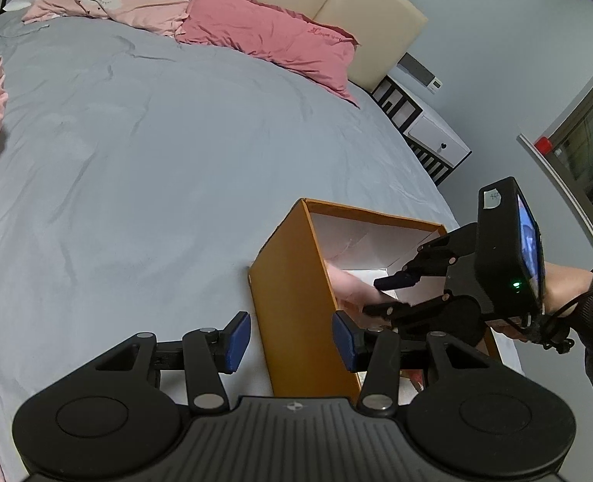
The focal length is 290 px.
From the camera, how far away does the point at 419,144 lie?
1.202 m

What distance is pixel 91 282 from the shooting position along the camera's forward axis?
0.207 meters

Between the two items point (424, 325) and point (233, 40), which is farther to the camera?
point (233, 40)

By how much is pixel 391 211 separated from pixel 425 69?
125.8 cm

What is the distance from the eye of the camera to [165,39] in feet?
1.946

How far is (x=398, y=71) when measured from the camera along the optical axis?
127.5 centimetres

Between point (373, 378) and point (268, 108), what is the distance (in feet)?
1.993

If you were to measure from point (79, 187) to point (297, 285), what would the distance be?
0.263 meters

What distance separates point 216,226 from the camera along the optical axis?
319 mm

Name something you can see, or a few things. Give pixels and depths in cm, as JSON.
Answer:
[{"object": "orange box", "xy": [292, 300], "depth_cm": 21.8}, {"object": "grey bed", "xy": [138, 165], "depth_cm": 31.0}]

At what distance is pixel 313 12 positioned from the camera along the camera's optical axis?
3.006 feet

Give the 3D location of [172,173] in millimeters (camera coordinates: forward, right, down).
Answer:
(333, -156, -87)

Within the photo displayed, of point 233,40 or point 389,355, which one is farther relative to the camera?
point 233,40

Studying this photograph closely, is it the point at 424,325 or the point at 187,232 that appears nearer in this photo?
the point at 424,325

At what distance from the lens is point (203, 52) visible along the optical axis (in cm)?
62.6

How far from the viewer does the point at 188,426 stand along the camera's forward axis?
0.051 m

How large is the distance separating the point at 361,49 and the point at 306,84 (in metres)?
0.531

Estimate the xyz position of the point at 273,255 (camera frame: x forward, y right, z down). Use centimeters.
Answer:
(25.0, -2.0, 1.3)
